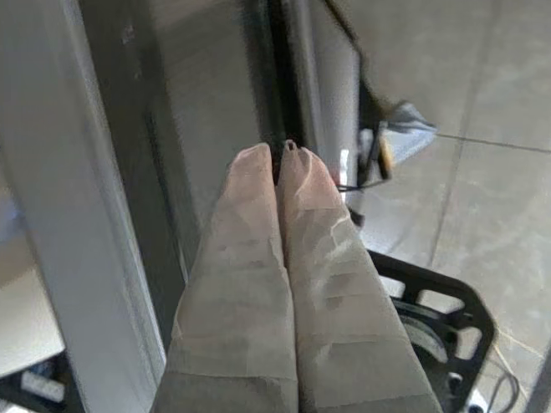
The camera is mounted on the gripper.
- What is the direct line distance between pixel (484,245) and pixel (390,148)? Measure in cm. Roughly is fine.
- ~31 centimetres
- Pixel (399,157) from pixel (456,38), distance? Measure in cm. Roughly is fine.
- ~25 centimetres
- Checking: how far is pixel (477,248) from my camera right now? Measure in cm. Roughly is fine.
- ~121 centimetres
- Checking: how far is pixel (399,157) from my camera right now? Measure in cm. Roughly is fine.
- ~113 centimetres
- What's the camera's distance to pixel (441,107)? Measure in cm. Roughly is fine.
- ~110 centimetres
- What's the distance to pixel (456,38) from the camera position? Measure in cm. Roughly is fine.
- ~104 centimetres
